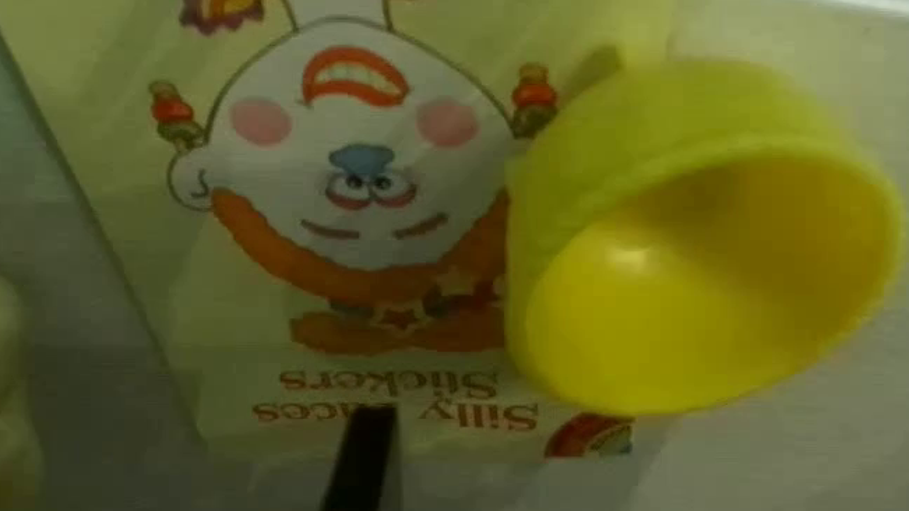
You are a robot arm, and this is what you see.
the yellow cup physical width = 58 millimeters
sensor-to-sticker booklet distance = 172 millimeters
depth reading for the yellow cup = 171 millimeters
